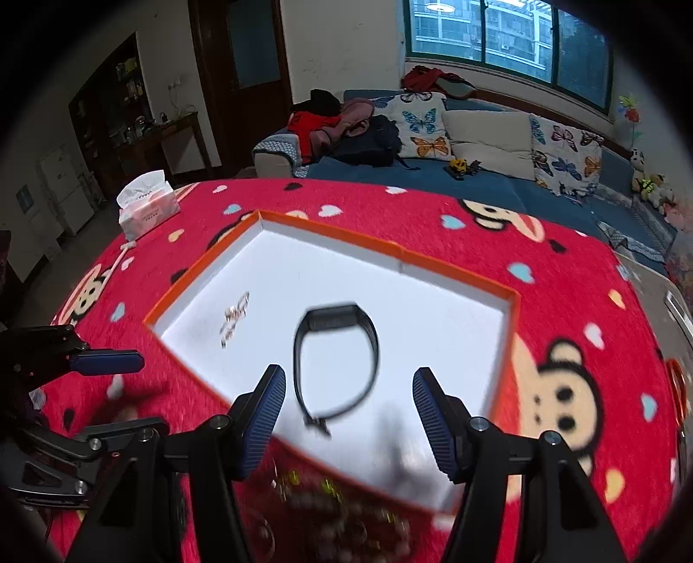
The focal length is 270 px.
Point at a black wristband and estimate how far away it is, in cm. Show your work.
Location: (350, 315)
Edge pixels: (336, 305), (336, 417)
Apparent size = 417 - 305 = 112 px
Real size ≈ 8.5 cm
Depth = focal length * real size / apparent size = 270 * 8.5 / 112 = 20.5 cm
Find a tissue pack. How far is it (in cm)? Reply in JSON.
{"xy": [147, 202], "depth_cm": 35.4}
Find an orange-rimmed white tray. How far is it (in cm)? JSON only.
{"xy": [444, 317], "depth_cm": 22.8}
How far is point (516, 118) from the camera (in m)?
1.09
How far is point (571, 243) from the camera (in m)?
0.29
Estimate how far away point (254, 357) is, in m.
0.21
